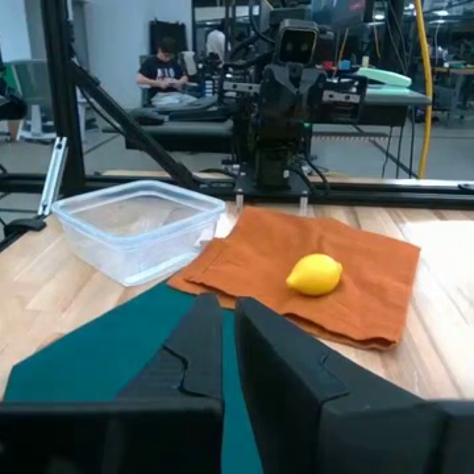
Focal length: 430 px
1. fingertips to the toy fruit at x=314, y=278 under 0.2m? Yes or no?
No.
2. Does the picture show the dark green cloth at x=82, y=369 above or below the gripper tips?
Below.
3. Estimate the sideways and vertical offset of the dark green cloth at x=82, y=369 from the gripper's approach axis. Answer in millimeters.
89mm left, then 167mm down.
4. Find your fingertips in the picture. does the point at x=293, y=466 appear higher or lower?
Lower.
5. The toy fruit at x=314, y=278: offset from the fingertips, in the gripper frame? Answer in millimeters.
128mm right, then 134mm down, then 299mm forward.
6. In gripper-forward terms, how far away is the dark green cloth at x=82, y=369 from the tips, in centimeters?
19.6cm.
